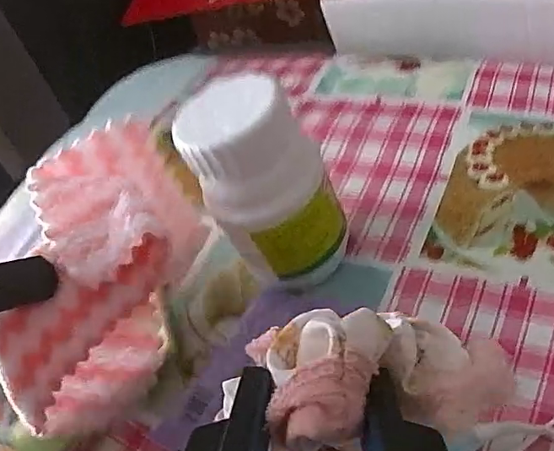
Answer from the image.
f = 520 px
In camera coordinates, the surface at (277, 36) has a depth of 0.650 meters.
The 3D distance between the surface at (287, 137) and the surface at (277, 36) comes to 0.483 meters.
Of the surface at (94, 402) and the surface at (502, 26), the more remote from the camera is the surface at (502, 26).
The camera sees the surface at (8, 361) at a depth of 0.182 meters.
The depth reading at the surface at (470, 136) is 0.294 meters.
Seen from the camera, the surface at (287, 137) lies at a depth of 0.216 meters.
